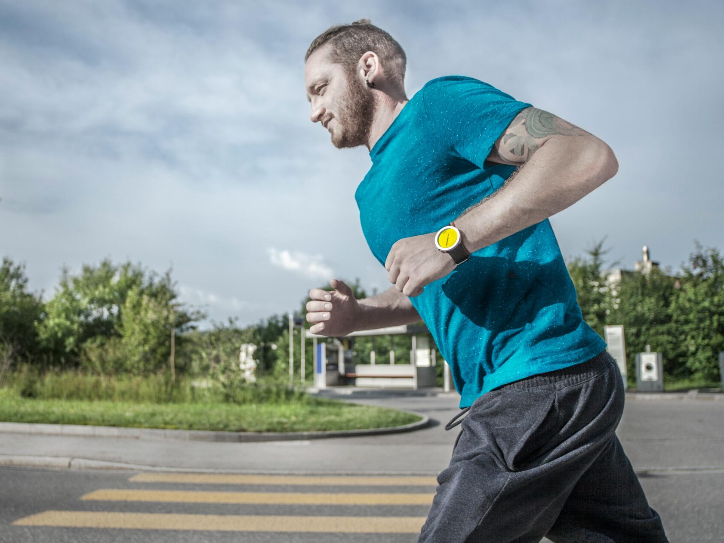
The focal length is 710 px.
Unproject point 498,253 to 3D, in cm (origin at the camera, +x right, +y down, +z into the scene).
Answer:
(30, -4, 164)

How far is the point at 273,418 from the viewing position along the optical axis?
38.8 ft

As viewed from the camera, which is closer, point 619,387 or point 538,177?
point 538,177

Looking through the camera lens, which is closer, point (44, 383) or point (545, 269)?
point (545, 269)

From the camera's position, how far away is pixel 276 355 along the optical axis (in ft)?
105

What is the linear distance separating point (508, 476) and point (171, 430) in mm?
9289

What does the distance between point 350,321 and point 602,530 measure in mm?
848

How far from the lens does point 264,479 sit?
6979 mm

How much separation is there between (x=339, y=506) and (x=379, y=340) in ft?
84.6

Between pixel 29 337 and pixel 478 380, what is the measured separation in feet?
63.7

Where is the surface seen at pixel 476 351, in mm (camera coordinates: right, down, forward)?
(266, 187, 1697)

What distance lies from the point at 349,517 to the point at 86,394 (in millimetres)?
11515

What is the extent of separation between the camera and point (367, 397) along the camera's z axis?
2120 cm

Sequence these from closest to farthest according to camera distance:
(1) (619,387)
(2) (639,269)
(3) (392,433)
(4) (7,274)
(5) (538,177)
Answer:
1. (5) (538,177)
2. (1) (619,387)
3. (3) (392,433)
4. (4) (7,274)
5. (2) (639,269)

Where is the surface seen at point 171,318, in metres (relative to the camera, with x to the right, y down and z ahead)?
(-4.86, 1.20, 17.91)

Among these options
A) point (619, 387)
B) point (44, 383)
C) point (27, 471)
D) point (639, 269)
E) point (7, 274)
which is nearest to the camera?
point (619, 387)

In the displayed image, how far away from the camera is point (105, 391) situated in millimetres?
15130

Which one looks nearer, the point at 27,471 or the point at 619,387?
the point at 619,387

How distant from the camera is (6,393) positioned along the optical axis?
15318mm

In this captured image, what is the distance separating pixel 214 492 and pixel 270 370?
21671 mm

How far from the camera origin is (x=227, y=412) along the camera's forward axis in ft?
41.0

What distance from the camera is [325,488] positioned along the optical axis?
21.5 ft

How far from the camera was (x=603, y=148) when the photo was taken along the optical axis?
1.45 m
